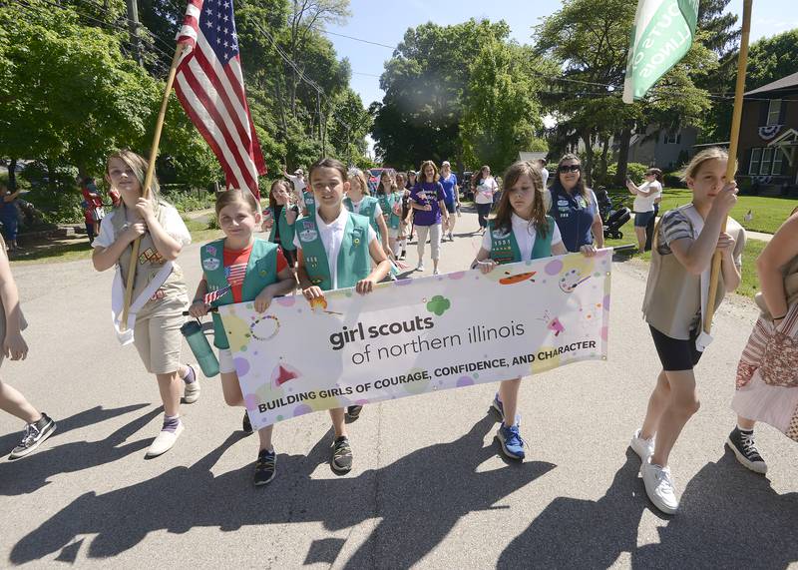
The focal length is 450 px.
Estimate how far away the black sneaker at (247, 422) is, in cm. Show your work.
Edges: (244, 412), (250, 434)
True size across the line of sight ~ 18.4 cm
Size in pixels = sqrt((250 - 244)**2 + (434 - 412)**2) = 23 px
Distance from the camera = focal length * true size / size in pixels = 450 * 18.4 / 23 = 360.0 cm
